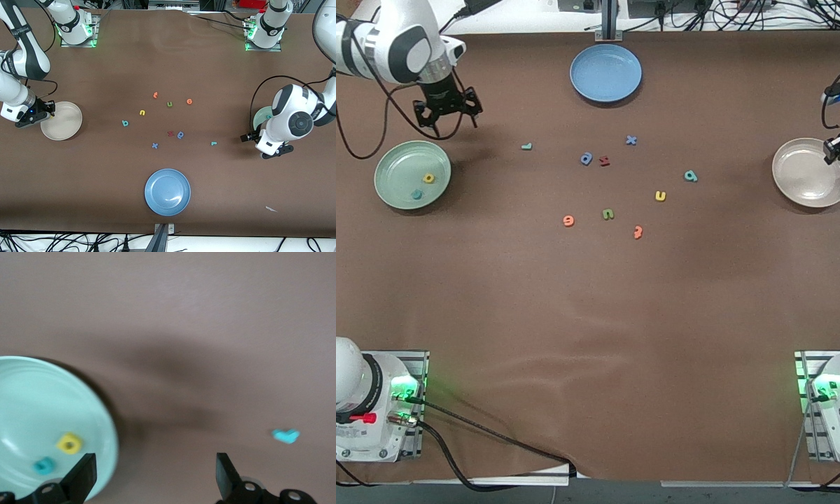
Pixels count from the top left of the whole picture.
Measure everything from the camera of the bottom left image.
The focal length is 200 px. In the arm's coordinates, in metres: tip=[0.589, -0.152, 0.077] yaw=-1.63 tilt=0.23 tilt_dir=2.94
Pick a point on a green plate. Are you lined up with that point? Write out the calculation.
Green plate: at (31, 404)
Spot straight below the gripper: (163, 410)
Gap right in the picture ≈ -0.158 m
Gap up in the picture ≈ 0.010 m
Picture right, in the arm's axes = (cos(yaw), sin(yaw)) = (cos(-1.63), sin(-1.63)) = (-0.059, -0.998)
Picture up, in the arm's axes = (-sin(yaw), cos(yaw)) = (0.998, -0.059)
Move = gap right · picture right + gap up · picture up = -0.158 · (-0.059, -0.998) + 0.010 · (0.998, -0.059) = (0.019, 0.157) m
New position = tip + move = (0.589, -0.152) + (0.019, 0.157) = (0.608, 0.005) m
Distance to move = √(0.019² + 0.157²) = 0.158 m
Lined up (within 0.02 m)? 0.158 ≥ 0.02, so no
